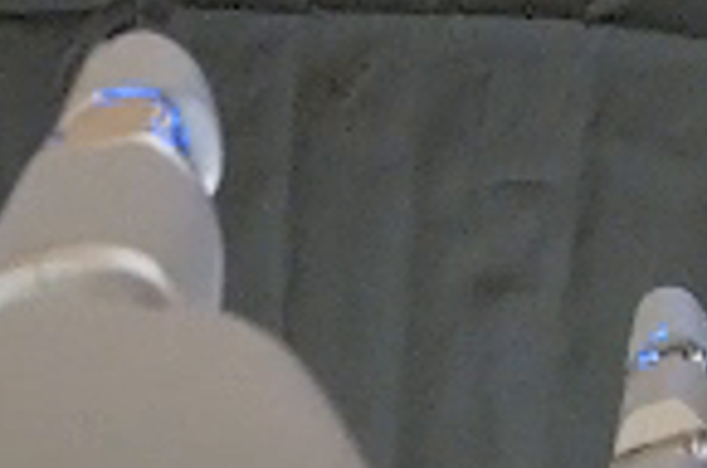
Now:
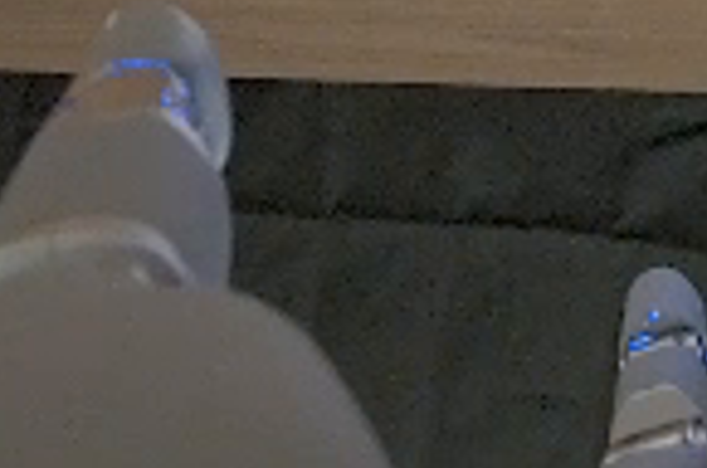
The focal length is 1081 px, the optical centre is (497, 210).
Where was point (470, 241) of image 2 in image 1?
[445, 31]
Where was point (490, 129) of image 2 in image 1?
out of view
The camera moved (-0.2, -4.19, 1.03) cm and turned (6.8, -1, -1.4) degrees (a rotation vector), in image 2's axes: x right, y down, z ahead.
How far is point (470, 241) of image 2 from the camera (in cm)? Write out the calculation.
Match in image 1: (445, 31)
Lens distortion: small, but non-square pixels can throw off triangulation
Depth: about 68.8 cm
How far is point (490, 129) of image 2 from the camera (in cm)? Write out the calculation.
Match in image 1: out of view, so can't triangulate
Depth: about 68.4 cm
